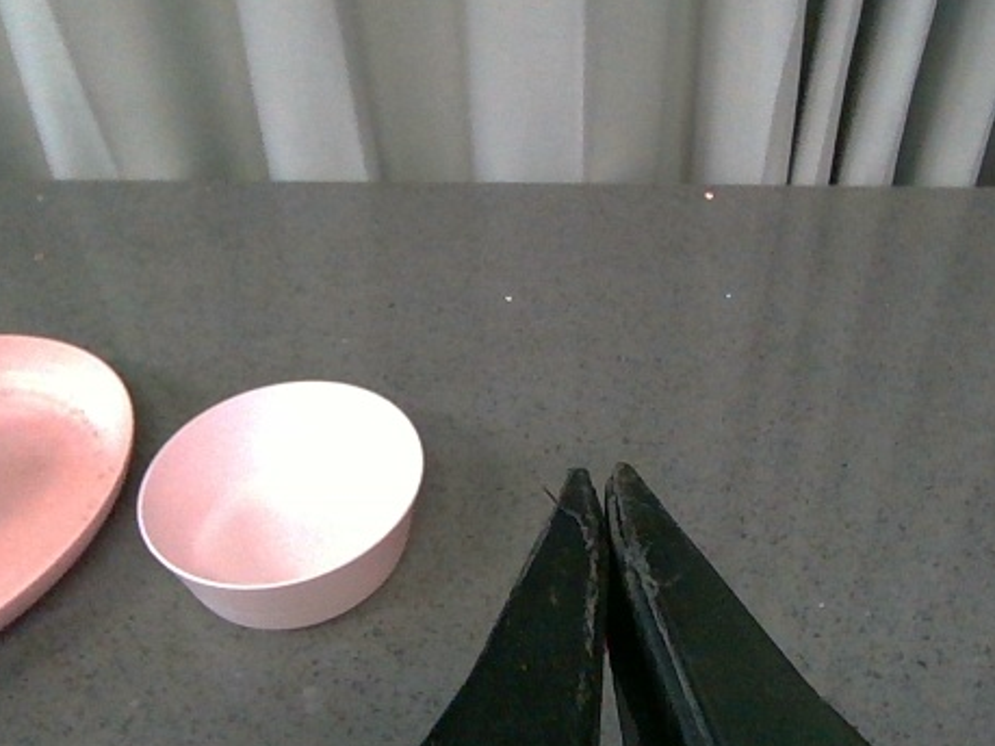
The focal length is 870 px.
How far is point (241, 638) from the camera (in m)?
0.352
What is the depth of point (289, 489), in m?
0.420
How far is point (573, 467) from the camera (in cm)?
43.5
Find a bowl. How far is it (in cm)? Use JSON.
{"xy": [278, 502], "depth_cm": 41.2}
